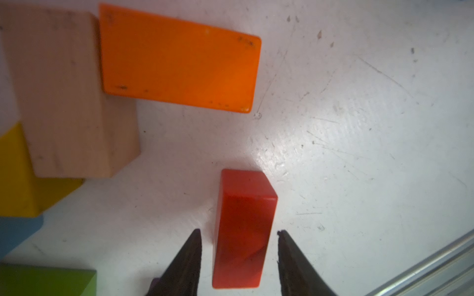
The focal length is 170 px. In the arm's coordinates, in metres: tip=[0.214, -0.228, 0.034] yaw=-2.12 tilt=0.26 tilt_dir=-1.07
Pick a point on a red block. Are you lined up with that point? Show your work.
Red block: pixel (243, 202)
Where the gripper would land: (238, 239)
Error right in the picture ≈ 0.001 m
Error up in the picture ≈ 0.027 m
Picture right, in the arm's axes = (cos(yaw), sin(yaw)) = (cos(-2.12), sin(-2.12)) = (-0.522, -0.853)
Picture up, in the arm's axes = (-sin(yaw), cos(yaw)) = (0.853, -0.522)
Move = error right × picture right + error up × picture up = 0.001 × (-0.522, -0.853) + 0.027 × (0.853, -0.522) = (0.023, -0.015) m
Goal = tip + move = (0.214, -0.228) + (0.023, -0.015) = (0.237, -0.243) m
Length of the move = √(0.023² + (-0.015)²) = 0.027 m
Lined up (within 0.02 m)? 0.027 ≥ 0.02, so no
